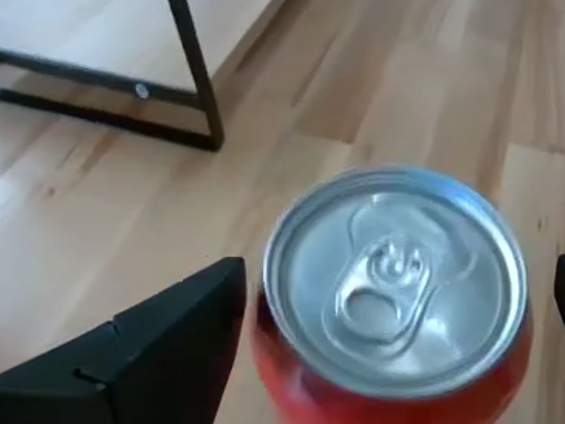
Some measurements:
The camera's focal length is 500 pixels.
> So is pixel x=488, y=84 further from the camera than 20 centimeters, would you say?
Yes.
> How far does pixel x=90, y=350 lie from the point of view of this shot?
7.1 centimeters.
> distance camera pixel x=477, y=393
9.2 centimeters.
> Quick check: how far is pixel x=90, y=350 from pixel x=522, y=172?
26.0 centimeters.
